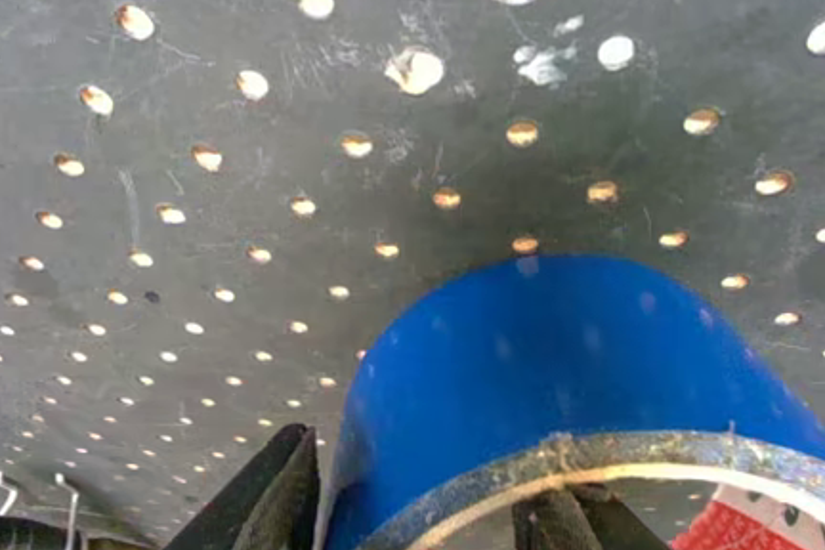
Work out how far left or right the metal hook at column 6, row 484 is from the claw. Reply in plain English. Close to 0.169m to the left.
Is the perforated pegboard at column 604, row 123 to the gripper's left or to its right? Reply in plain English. Hmm, right.
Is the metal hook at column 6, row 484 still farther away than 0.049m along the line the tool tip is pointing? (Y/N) Y
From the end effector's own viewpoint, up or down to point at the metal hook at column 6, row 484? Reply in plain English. Shift down.
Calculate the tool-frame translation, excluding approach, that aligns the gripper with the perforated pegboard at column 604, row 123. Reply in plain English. Go 0.027m to the right and 0.046m up.
